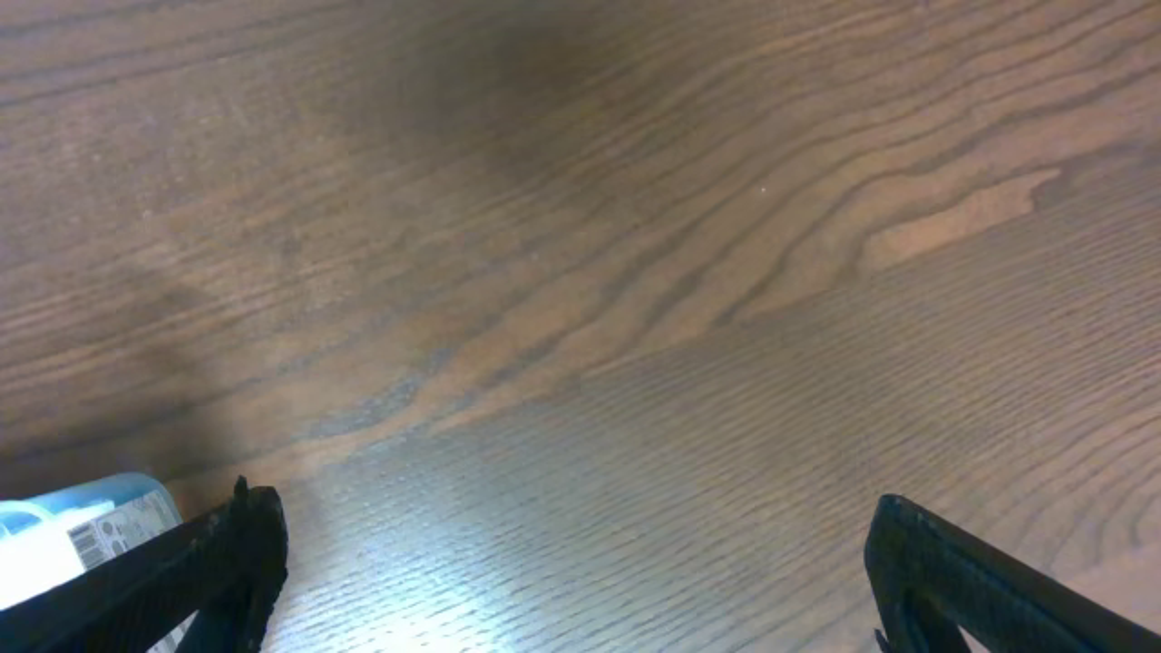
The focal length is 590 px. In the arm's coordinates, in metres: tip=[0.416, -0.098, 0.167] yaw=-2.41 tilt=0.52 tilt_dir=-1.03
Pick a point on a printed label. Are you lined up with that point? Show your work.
Printed label: at (75, 526)
Where the gripper would land: (535, 430)
Gap right in the picture ~ -0.163 m
Gap up in the picture ~ -0.029 m
Picture right, in the arm's axes = (cos(yaw), sin(yaw)) = (cos(-2.41), sin(-2.41)) = (-0.744, -0.668)
Picture up, in the arm's axes = (-sin(yaw), cos(yaw)) = (0.668, -0.744)
Move = gap right * picture right + gap up * picture up = -0.163 * (-0.744, -0.668) + (-0.029) * (0.668, -0.744) = (0.102, 0.130) m
Target = tip + move = (0.416, -0.098) + (0.102, 0.130) = (0.518, 0.032) m
Length of the move = sqrt(0.102**2 + 0.130**2) = 0.165 m
Lined up (within 0.02 m)? 0.165 >= 0.02, so no
